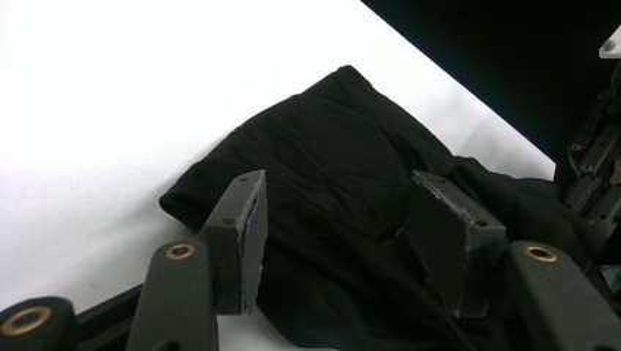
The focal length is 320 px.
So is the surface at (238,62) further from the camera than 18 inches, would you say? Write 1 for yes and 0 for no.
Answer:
0
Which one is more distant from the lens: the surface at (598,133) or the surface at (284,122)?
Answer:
Between the surface at (598,133) and the surface at (284,122), the more distant from the lens is the surface at (598,133).
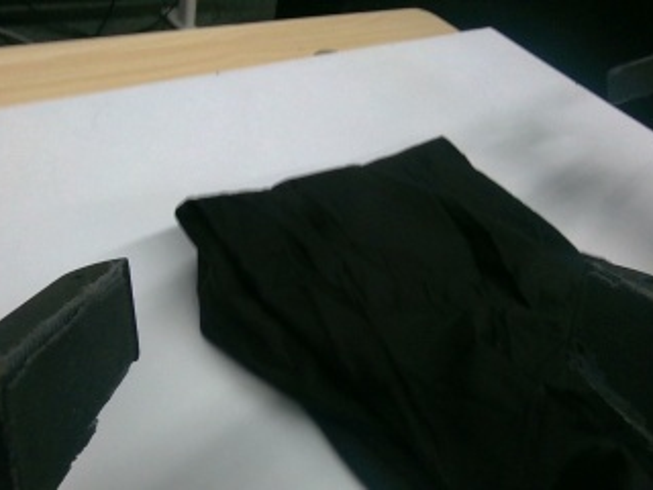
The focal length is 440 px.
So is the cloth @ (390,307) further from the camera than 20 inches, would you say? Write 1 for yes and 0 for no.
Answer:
0
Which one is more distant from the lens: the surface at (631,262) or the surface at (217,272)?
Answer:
Between the surface at (631,262) and the surface at (217,272), the more distant from the lens is the surface at (631,262).
